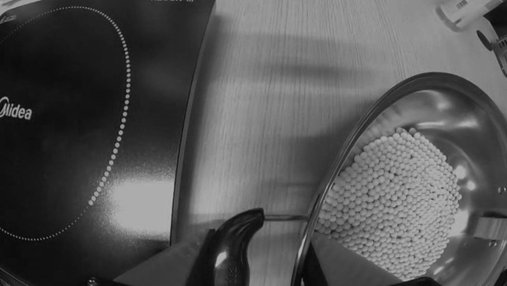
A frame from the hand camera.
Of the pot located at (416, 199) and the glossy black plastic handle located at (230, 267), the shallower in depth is the glossy black plastic handle.
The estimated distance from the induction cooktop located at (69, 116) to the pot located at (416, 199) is 281 mm.
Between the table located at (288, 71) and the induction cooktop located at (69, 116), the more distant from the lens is the table.
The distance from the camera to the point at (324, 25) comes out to 213 mm.
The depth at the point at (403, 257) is 170 mm.
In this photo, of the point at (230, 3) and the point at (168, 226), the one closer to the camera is the point at (168, 226).
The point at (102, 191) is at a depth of 121 mm.
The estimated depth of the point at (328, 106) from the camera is 193 mm.
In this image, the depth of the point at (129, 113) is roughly 131 mm.
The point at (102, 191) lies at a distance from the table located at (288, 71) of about 175 mm.
